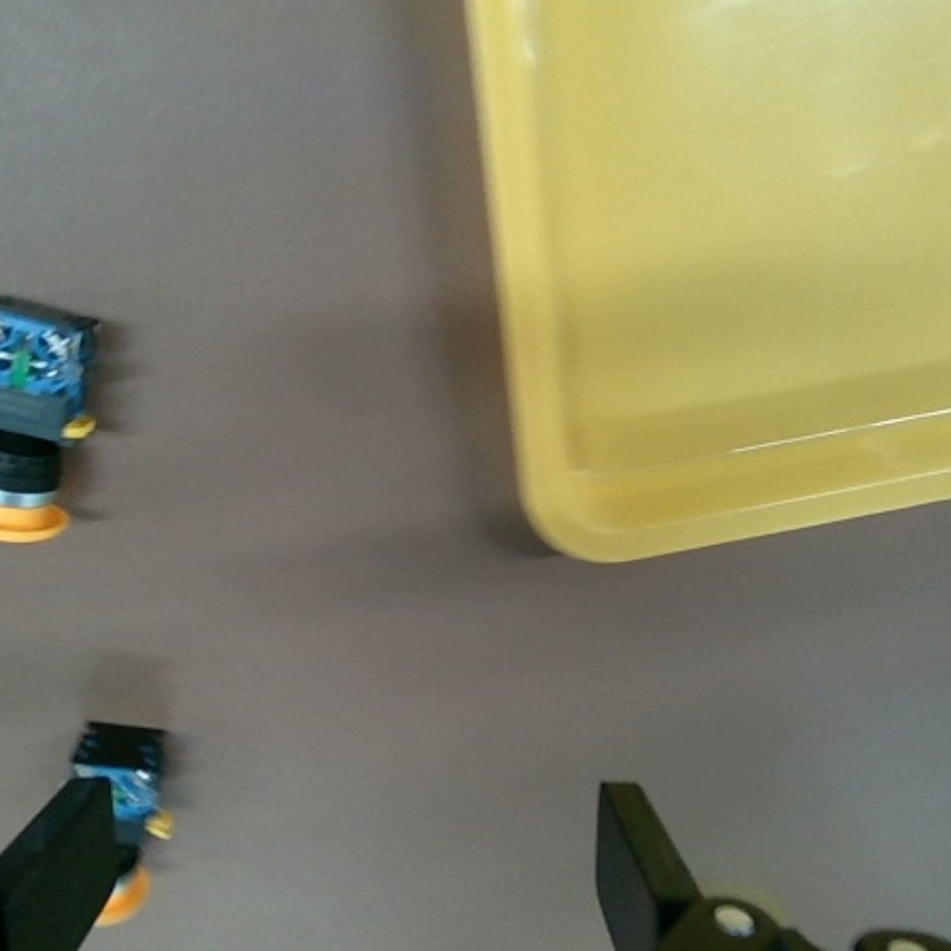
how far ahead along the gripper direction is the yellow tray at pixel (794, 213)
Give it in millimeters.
Estimated 153 mm.
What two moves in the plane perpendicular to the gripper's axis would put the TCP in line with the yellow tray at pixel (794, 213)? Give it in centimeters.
To center the yellow tray at pixel (794, 213) on the tool axis, the gripper moves 14.9 cm to the right and 14.9 cm up.
